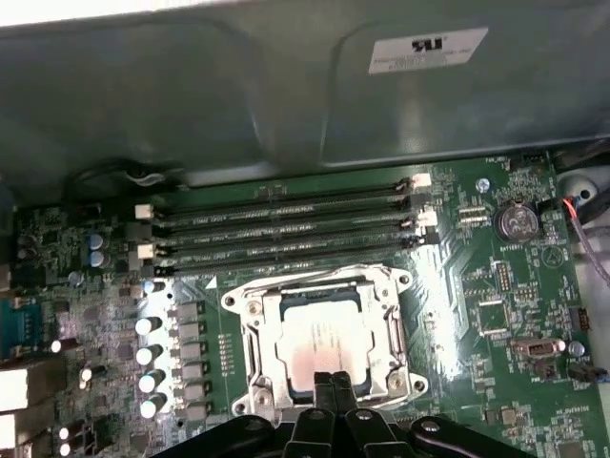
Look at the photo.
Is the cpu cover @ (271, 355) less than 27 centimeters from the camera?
yes
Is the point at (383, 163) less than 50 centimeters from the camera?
yes
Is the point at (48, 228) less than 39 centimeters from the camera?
yes
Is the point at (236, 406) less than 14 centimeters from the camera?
no
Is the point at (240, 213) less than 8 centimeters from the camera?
no
